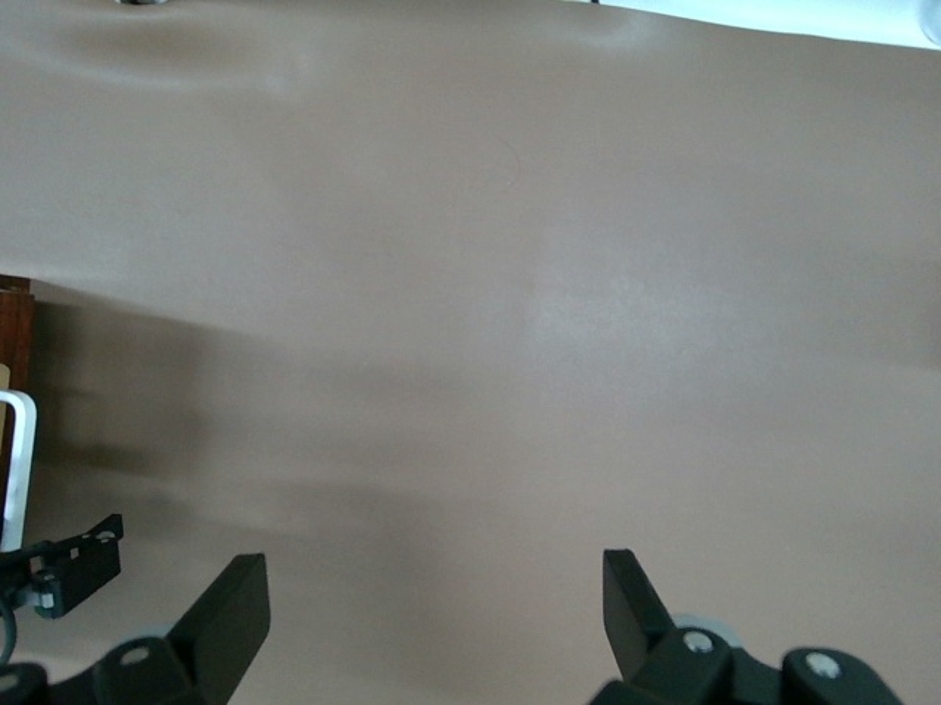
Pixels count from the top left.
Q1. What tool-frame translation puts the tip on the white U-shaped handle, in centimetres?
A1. left: 28 cm, up: 0 cm, forward: 21 cm

